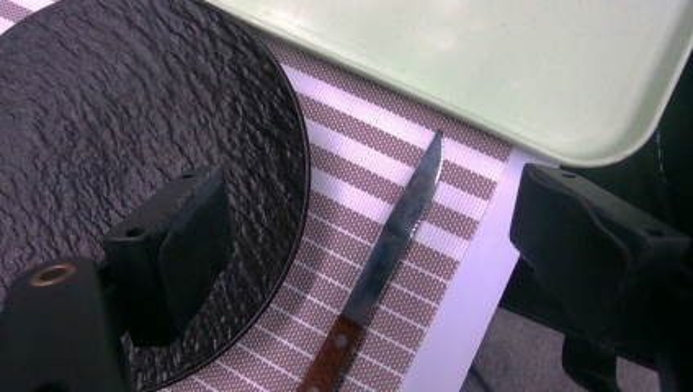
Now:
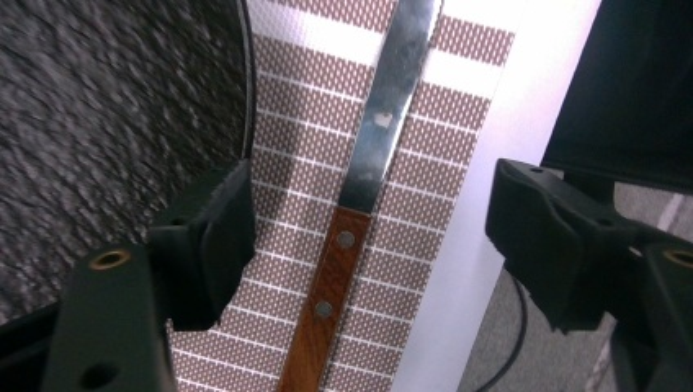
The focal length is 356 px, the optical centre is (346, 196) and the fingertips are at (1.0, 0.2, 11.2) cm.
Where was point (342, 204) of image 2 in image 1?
[343, 314]
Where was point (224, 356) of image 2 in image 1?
out of view
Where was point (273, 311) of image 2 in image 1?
[273, 389]
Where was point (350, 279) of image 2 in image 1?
[337, 374]
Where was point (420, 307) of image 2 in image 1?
out of view
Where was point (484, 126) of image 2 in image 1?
[453, 279]
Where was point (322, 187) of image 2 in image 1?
[332, 298]
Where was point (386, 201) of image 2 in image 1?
[375, 319]
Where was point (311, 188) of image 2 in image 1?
[324, 298]
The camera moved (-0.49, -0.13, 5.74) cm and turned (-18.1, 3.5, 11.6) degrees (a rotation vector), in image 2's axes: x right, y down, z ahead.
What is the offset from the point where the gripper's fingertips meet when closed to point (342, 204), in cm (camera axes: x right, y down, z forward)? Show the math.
Match in image 1: (343, 314)
Lens distortion: small
Without the rotation = (343, 314) rotated by (18.1, -3.5, -11.6) degrees = (333, 199)
Parallax in x = 333 - 342 = -9 px, too small to triangulate
Depth by eye ~ 12.9 cm
Right of the camera = (x - centre x) * depth / focal length = (342 - 346) * 12.9 / 356 = -0.1 cm
Down from the camera = (y - centre y) * depth / focal length = (204 - 196) * 12.9 / 356 = 0.3 cm
From the fingertips = (right, down, depth) - fingertips = (-0.1, 0.3, 12.9) - (1.0, 0.2, 11.2) = (-1.1, 0.1, 1.7) cm
Between the fingers? no
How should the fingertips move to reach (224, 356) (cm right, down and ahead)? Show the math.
Match in image 1: out of view, so can't triangulate
Depth by eye ~ 14.3 cm
Right of the camera = (x - centre x) * depth / focal length = (224 - 346) * 14.3 / 356 = -4.9 cm
Down from the camera = (y - centre y) * depth / focal length = (356 - 196) * 14.3 / 356 = 6.4 cm
From the fingertips = (right, down, depth) - fingertips = (-4.9, 6.4, 14.3) - (1.0, 0.2, 11.2) = (-5.9, 6.2, 3.1) cm
Between the fingers? no
